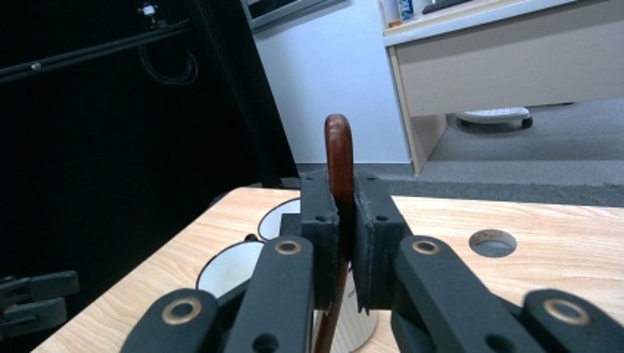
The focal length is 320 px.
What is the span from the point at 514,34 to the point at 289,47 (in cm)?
100.2

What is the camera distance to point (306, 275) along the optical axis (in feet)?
0.200

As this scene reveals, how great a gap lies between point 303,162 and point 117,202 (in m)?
1.083

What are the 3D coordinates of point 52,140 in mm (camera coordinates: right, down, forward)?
(-921, -128, 1129)

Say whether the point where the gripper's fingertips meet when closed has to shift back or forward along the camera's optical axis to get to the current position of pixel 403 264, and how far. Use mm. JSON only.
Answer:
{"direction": "back", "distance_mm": 45}

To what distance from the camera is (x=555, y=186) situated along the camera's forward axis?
4.098 feet

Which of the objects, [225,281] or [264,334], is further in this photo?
[225,281]

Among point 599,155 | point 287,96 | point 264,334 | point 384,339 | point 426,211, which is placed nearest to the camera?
point 264,334

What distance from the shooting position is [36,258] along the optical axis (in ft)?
3.592

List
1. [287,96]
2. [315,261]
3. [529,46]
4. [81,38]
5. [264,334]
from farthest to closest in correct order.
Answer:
[287,96], [81,38], [529,46], [315,261], [264,334]

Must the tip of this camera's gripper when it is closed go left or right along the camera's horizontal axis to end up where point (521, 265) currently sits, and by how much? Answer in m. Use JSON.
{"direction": "right", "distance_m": 0.215}

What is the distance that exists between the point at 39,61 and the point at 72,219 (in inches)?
22.26

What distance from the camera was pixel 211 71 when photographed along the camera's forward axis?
1.601 m

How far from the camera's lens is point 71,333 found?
1.567ft

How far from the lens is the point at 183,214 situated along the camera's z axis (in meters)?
1.561

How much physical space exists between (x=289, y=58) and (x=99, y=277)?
1.328m

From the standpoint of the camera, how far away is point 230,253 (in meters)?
0.369

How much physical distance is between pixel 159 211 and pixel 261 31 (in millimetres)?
1048

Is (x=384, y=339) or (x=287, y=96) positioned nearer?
(x=384, y=339)

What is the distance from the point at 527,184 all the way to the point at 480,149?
39.2 centimetres

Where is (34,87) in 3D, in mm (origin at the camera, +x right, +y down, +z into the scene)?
(-946, -304, 1085)

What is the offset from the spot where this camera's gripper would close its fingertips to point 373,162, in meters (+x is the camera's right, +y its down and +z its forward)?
(0.336, -0.083, 1.669)

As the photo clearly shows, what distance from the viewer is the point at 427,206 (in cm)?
47.1

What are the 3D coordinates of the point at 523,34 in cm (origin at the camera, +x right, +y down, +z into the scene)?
(74.6, -49.9, 111.5)

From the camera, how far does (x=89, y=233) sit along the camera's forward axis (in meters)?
1.224

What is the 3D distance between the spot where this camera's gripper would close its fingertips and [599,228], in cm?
38.6
